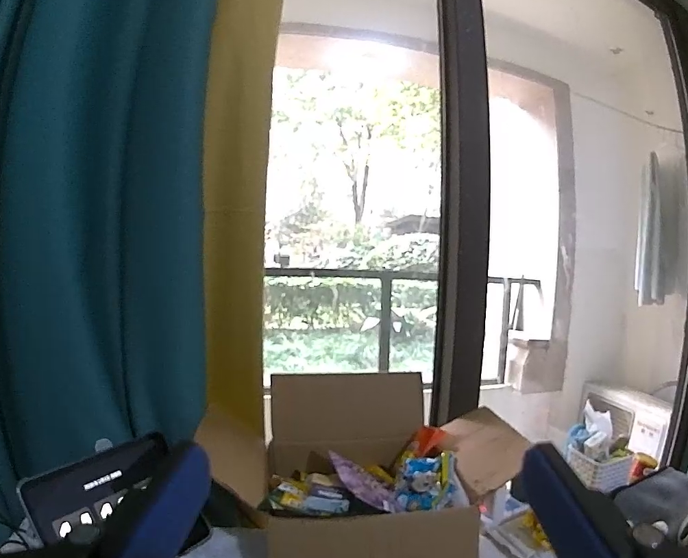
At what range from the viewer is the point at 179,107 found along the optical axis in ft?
1.483

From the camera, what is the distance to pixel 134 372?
1.678ft

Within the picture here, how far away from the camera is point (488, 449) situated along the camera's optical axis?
556 mm

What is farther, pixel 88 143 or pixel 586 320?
pixel 586 320

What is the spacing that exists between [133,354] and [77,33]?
458 mm

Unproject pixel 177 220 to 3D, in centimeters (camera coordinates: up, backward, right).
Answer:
(7.5, -48.0, -20.0)

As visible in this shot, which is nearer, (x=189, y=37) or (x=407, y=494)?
(x=189, y=37)

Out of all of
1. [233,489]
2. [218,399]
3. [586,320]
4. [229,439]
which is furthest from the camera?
[586,320]

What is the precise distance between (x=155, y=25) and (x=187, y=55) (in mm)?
82

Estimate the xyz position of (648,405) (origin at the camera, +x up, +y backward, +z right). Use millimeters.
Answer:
(-607, -1696, 1587)

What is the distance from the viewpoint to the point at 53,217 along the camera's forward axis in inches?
17.13

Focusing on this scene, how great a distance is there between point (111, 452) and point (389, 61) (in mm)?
899

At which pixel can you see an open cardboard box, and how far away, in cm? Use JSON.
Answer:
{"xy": [372, 552], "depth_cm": 40.9}

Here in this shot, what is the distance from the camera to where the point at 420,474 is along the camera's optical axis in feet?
1.684

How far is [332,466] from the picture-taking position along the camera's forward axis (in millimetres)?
650

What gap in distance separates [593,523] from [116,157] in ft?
1.852

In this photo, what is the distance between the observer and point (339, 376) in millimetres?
694

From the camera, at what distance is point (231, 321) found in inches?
22.67
